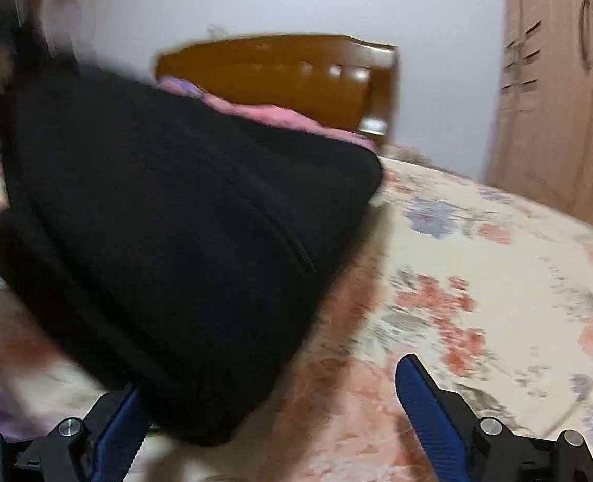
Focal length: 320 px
Does the camera see the spot at pixel x=544, y=201 from a shorter distance than the spot at pixel x=286, y=42? Yes or no?
Yes.
How far does the spot at pixel x=282, y=118 sit from the spot at pixel x=286, y=42?
About 0.69 meters.
Compare the depth of the spot at pixel x=282, y=118 and the spot at pixel x=415, y=158. Which is farther?
The spot at pixel x=415, y=158.
